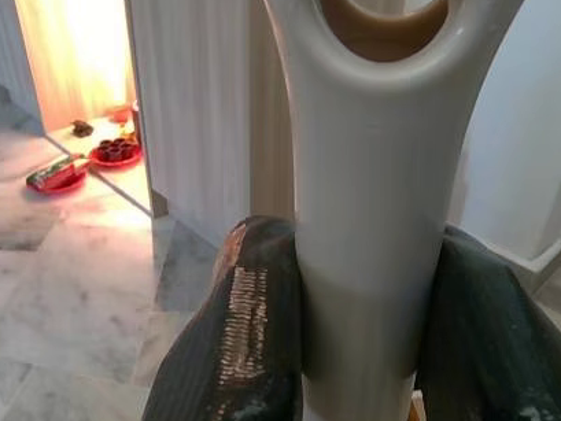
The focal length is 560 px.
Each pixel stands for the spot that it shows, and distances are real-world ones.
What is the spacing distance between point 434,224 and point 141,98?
128.2cm

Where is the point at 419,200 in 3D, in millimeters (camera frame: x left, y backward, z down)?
(-17, -69, -1)

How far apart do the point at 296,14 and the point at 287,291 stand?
0.114ft

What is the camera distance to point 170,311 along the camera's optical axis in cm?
119.0

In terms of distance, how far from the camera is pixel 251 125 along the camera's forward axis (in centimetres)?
102.3

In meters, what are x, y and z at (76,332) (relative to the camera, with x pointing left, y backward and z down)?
(0.404, -1.140, 0.242)

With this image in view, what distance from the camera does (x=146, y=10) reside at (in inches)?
44.72

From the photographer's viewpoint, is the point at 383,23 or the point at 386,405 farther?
the point at 386,405

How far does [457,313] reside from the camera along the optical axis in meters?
0.072

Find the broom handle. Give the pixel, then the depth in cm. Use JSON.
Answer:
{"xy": [366, 196], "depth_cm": 6.8}

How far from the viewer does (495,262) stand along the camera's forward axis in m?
0.077

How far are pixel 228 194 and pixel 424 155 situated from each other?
110.9 centimetres

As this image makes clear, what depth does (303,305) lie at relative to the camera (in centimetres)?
8.3

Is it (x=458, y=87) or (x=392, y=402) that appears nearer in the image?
(x=458, y=87)

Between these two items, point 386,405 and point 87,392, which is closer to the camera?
point 386,405

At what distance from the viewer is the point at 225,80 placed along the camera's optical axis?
102.3 centimetres

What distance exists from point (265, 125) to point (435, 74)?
0.997m

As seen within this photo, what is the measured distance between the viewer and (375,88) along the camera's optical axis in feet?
0.198
